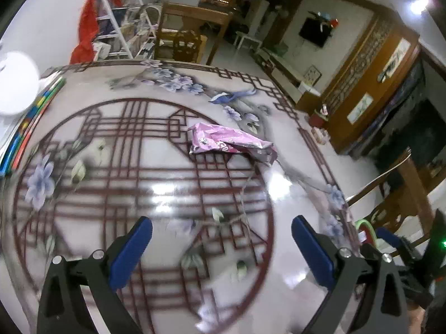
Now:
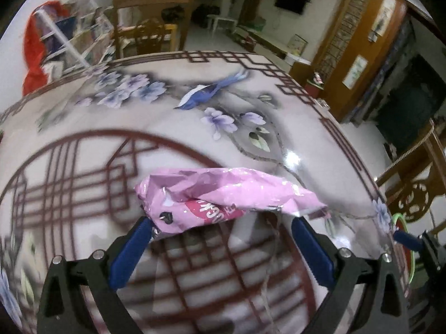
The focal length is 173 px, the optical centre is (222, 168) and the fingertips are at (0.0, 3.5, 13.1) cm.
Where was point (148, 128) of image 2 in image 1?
[193, 107]
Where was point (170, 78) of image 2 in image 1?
[206, 84]
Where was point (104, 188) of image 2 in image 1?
[166, 127]
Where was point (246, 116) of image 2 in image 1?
[248, 115]
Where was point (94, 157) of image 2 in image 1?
[159, 112]
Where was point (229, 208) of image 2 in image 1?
[230, 146]
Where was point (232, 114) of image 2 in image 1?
[239, 112]
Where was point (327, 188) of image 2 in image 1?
[290, 163]
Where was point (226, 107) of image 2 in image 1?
[237, 108]
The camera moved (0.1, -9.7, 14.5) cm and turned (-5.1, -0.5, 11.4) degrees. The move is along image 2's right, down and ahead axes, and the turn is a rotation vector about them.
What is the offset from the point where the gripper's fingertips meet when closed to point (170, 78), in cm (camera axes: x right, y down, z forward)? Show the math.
In image 1: (206, 84)
Lens distortion: too large to triangulate
Depth ≈ 25.4 cm
Right of the camera ≈ -8.8 cm
Down from the camera ≈ -15.4 cm
Offset = (right, down, depth) - fingertips = (-8.8, -15.4, 25.4) - (0.0, 3.5, 13.1) = (-8.8, -18.9, 12.3) cm
Between the fingers? no
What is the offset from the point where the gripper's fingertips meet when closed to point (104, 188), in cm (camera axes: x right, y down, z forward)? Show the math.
In image 1: (166, 127)
Lens distortion: too large to triangulate
Depth ≈ 13.6 cm
Right of the camera ≈ -11.3 cm
Down from the camera ≈ 1.9 cm
Offset = (right, down, depth) - fingertips = (-11.3, 1.9, 13.6) - (0.0, 3.5, 13.1) = (-11.3, -1.6, 0.5) cm
Between the fingers? no
